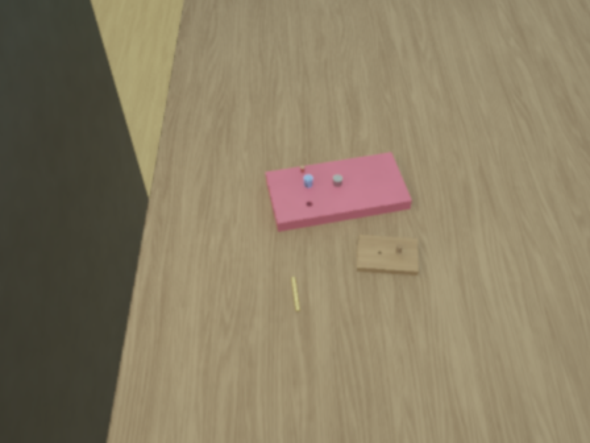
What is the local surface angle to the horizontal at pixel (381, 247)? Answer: about 1°
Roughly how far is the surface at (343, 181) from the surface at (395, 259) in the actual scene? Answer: about 118 mm
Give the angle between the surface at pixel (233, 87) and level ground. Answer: about 0°
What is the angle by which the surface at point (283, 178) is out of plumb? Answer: about 90°
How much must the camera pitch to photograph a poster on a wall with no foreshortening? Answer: about 52°
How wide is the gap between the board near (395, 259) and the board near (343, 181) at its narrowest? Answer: about 28 mm
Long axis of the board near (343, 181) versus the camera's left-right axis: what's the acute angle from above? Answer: about 12°
